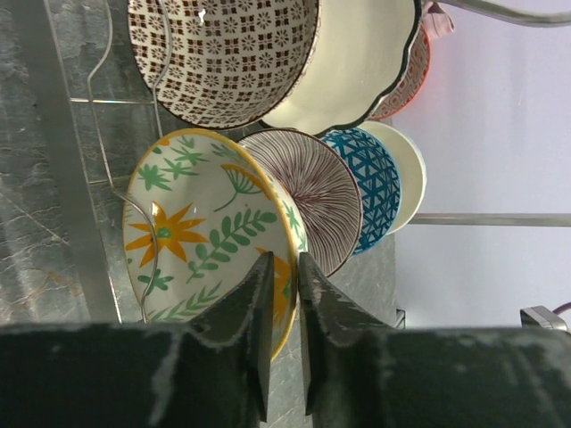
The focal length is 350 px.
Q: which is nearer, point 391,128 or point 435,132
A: point 391,128
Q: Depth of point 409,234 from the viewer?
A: 77.4cm
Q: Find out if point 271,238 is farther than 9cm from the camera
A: yep
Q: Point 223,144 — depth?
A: 15.4cm
